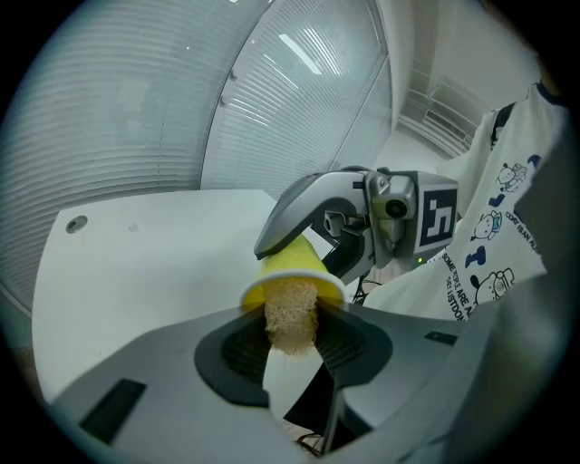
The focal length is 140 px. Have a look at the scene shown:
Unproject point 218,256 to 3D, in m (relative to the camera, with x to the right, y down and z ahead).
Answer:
(-0.150, 0.057, 0.270)

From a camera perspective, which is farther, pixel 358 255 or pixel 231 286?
pixel 231 286

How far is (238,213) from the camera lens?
423 millimetres

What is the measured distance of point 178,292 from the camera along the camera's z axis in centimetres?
17.6

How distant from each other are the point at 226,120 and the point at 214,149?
11.5 centimetres

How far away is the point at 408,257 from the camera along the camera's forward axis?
0.369 ft

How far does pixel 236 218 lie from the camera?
397 millimetres

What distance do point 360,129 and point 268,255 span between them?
5.282ft

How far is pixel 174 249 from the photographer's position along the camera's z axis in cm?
22.8

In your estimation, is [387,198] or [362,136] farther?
[362,136]

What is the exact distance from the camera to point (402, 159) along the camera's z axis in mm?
1813

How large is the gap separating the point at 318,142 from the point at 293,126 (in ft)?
1.020

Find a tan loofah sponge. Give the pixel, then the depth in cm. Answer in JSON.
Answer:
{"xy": [292, 314], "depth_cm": 7.5}

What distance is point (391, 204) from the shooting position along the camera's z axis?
97 millimetres

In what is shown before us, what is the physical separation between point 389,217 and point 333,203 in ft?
0.177

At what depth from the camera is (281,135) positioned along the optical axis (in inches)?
24.15

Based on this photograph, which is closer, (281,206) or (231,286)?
(281,206)

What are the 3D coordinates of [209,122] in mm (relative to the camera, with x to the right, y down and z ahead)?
(-269, -364, 356)
